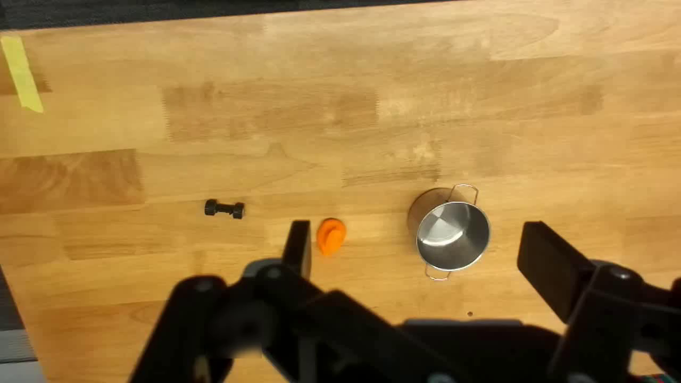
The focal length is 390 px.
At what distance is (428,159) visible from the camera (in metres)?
0.530

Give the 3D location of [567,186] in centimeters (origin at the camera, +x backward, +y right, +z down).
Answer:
(-54.9, 31.7, -0.9)

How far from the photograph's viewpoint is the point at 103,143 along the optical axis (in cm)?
51.2

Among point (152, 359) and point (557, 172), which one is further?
point (557, 172)

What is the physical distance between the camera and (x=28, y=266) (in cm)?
56.6

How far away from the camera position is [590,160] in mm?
538

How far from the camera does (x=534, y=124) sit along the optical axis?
1.703 feet

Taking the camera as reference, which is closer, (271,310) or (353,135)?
(271,310)

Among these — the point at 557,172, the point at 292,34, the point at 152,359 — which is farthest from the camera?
the point at 557,172

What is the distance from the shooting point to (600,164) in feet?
1.774

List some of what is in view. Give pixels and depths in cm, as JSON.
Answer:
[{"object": "pot", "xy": [453, 237], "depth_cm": 56.0}, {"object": "duck", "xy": [331, 236], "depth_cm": 54.2}]

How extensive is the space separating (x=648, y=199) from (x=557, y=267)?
56.3cm

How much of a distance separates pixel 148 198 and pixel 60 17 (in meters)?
1.020

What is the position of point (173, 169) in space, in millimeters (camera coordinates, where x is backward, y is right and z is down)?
(-525, -226, -31)

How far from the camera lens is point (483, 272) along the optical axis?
590mm

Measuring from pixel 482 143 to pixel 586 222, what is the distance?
20.4 cm

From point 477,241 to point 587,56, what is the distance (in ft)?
0.894

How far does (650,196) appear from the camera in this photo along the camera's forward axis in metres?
0.559
